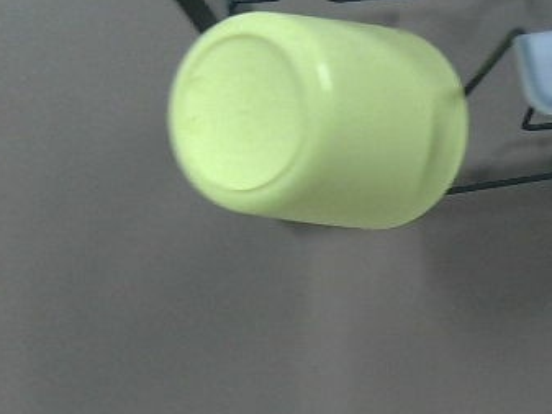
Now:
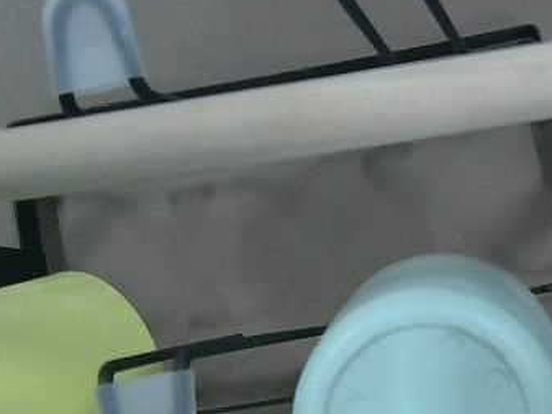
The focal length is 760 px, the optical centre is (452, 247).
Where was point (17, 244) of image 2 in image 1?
hidden
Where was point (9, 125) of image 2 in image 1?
out of view
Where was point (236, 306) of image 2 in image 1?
hidden
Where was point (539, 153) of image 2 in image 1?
out of view
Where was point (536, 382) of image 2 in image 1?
out of view
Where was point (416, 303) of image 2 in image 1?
out of view
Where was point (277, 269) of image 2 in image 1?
hidden
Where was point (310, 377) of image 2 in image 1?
out of view
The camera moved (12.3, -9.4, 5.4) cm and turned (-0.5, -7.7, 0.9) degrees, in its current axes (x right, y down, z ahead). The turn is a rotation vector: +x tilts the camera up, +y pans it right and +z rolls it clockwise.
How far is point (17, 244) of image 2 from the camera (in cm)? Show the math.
Same point in image 1: hidden, so can't triangulate
Depth by eye ≈ 33.1 cm
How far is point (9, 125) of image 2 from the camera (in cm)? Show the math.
Same point in image 1: out of view, so can't triangulate
Depth by eye ≈ 32.2 cm
